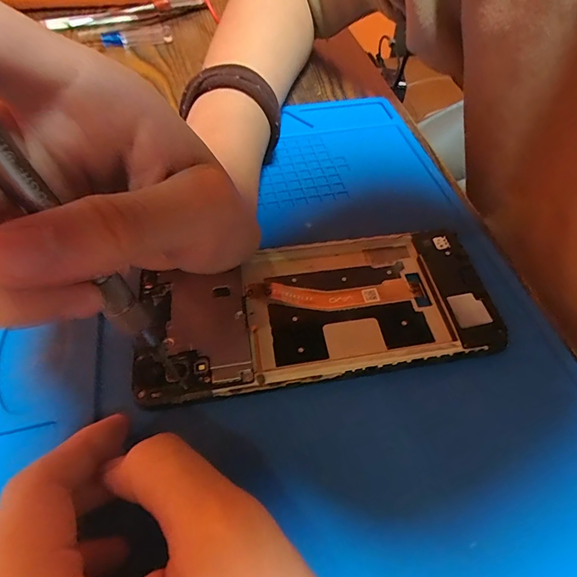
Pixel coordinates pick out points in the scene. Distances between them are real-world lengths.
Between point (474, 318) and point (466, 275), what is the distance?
0.024 metres

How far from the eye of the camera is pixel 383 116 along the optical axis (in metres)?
0.280

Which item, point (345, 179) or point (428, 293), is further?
point (345, 179)

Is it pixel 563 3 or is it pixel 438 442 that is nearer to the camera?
pixel 438 442

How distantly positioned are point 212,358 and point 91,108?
3.65 inches

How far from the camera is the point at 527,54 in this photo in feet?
0.728

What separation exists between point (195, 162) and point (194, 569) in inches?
4.10

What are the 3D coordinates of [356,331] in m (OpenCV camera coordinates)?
(0.029, 0.018, 0.170)

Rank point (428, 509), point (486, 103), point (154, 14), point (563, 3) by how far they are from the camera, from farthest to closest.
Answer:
point (154, 14) > point (486, 103) > point (563, 3) > point (428, 509)

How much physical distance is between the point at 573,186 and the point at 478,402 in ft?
0.585

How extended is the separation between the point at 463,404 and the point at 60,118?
0.518 feet

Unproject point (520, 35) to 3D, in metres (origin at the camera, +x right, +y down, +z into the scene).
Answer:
(0.127, -0.137, 0.216)

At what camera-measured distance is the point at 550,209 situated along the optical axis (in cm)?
26.7

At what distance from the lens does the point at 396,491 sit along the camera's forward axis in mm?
136

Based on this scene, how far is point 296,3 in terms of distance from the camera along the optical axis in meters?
0.275

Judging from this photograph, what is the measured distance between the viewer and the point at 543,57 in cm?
22.1

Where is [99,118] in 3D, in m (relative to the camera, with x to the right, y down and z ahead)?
(-0.044, -0.040, 0.102)

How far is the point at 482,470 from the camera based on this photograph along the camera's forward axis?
14.1cm

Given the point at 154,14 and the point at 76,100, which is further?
the point at 154,14

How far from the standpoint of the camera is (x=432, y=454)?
0.473 ft

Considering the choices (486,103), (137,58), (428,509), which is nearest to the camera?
(428,509)

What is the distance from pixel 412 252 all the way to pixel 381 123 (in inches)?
4.74

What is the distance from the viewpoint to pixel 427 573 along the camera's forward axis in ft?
0.397
